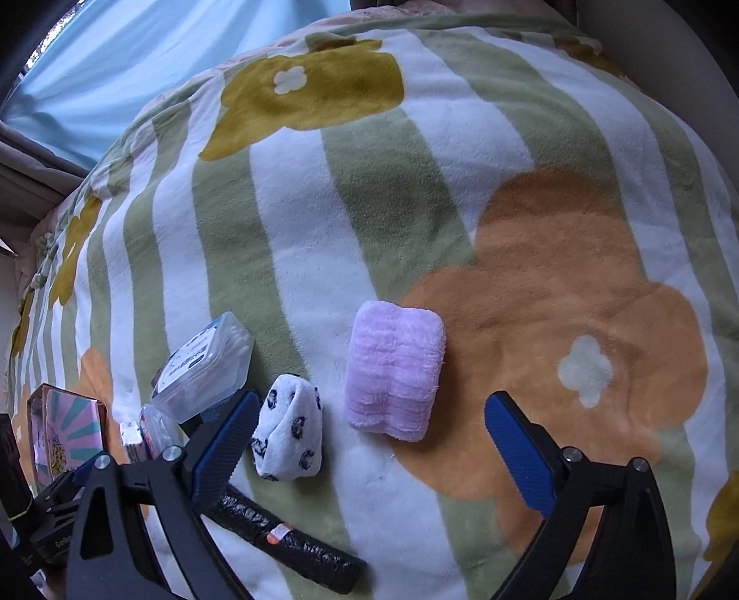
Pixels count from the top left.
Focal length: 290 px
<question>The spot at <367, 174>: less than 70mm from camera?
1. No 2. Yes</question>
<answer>1.</answer>
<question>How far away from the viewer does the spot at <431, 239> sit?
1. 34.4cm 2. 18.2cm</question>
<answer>2.</answer>
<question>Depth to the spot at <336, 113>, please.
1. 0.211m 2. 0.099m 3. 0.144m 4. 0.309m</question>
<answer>1.</answer>
